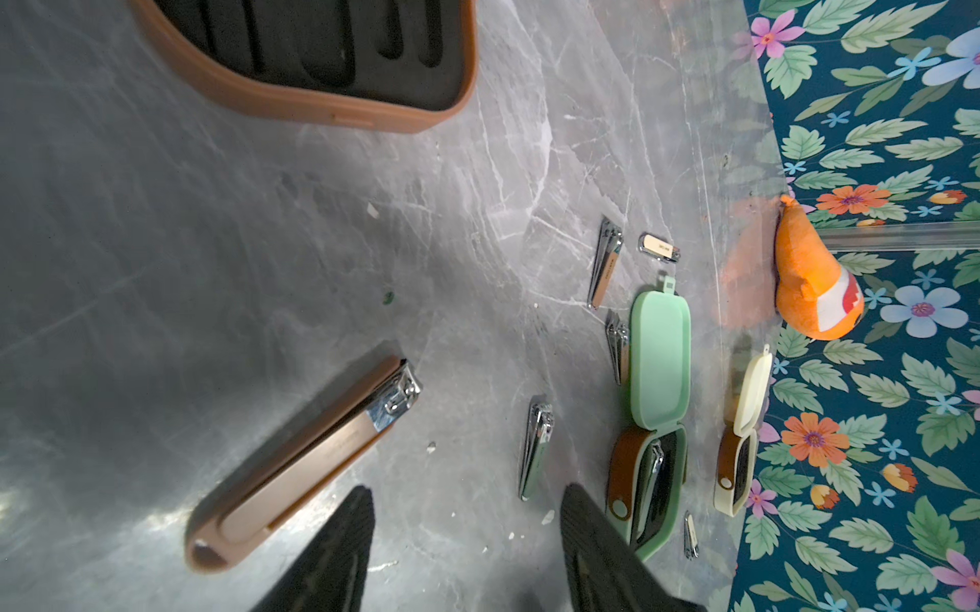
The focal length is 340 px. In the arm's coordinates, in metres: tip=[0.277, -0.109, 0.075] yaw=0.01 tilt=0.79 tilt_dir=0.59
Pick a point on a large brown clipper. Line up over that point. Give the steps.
Large brown clipper: at (307, 465)
Spot straight below the gripper: (388, 438)
Error right in the image ~ -0.029 m
Error up in the image ~ -0.002 m
Image right, in the arm's axes = (cos(yaw), sin(yaw)) = (cos(0.01), sin(0.01)) = (1.000, 0.010)
Image up, in the arm's axes = (-sin(yaw), cos(yaw)) = (-0.010, 1.000)
Move = error right * image right + error up * image up = -0.029 * (1.000, 0.010) + (-0.002) * (-0.010, 1.000) = (-0.029, -0.002) m
New position = tip + move = (0.277, -0.109) + (-0.029, -0.002) = (0.248, -0.111) m
Length of the move = sqrt((-0.029)**2 + (-0.002)**2) = 0.029 m
Lined up before moving (within 0.02 m)? 0.029 >= 0.02, so no
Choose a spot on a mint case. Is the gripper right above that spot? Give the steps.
Mint case: at (659, 360)
Spot straight below the gripper: (388, 438)
Error right in the image ~ 0.258 m
Error up in the image ~ -0.009 m (measured parallel to the ground, though from here the point appears above the landing spot)
Image right, in the arm's axes = (cos(yaw), sin(yaw)) = (cos(0.01), sin(0.01)) = (1.000, 0.010)
Image up, in the arm's axes = (-sin(yaw), cos(yaw)) = (-0.010, 1.000)
Move = error right * image right + error up * image up = 0.258 * (1.000, 0.010) + (-0.009) * (-0.010, 1.000) = (0.258, -0.006) m
New position = tip + move = (0.277, -0.109) + (0.258, -0.006) = (0.535, -0.115) m
Length of the move = sqrt(0.258**2 + (-0.006)**2) = 0.258 m
Lined up (within 0.02 m)? 0.258 >= 0.02, so no
